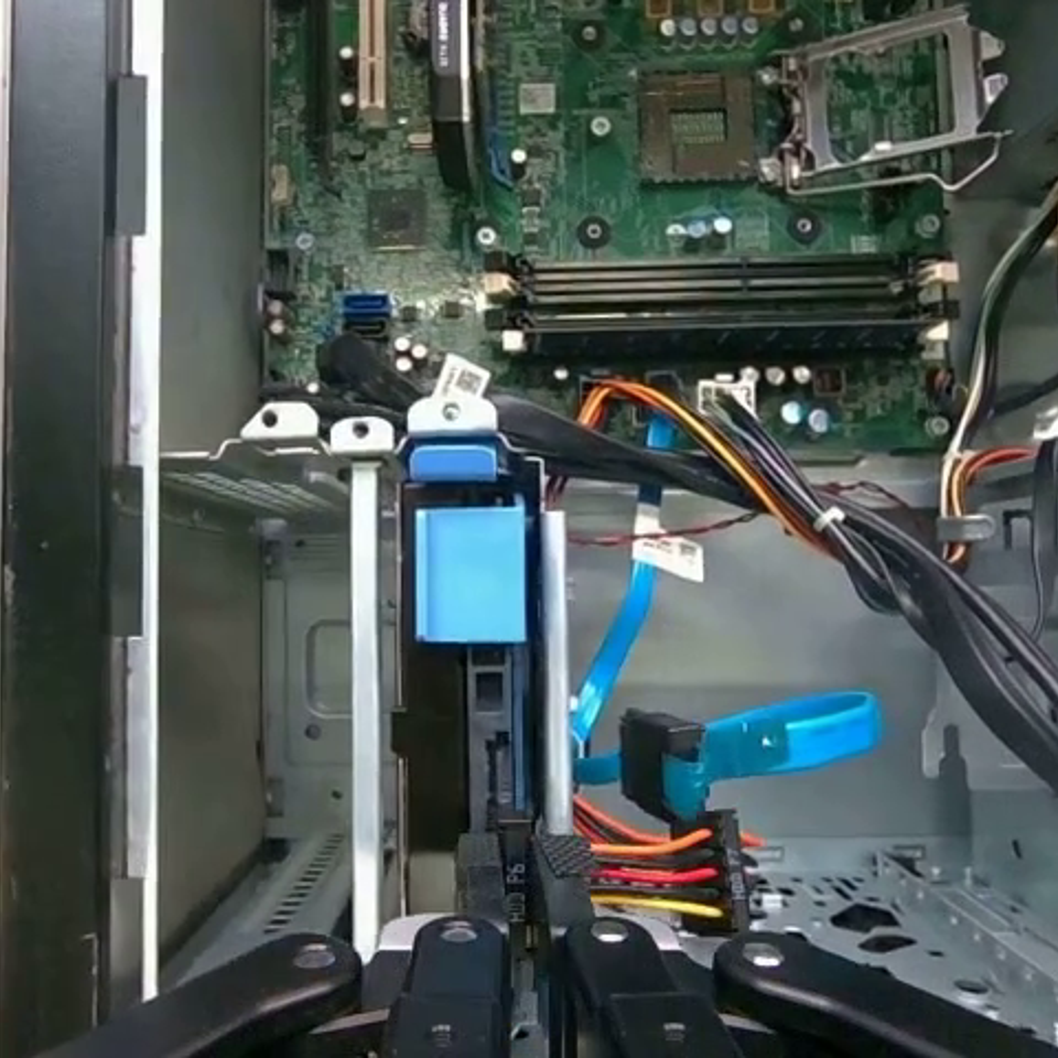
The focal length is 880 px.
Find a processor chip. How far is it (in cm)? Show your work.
Location: (695, 115)
Opposite edges: (640, 127), (754, 127)
Apparent size = 754 - 640 = 114 px
Physical size ~ 4.1 cm
Distance from the camera = focal length * physical size / apparent size = 880 * 4.1 / 114 = 31.6 cm
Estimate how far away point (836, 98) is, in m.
0.311
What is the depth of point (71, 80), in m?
0.162
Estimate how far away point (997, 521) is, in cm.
26.6
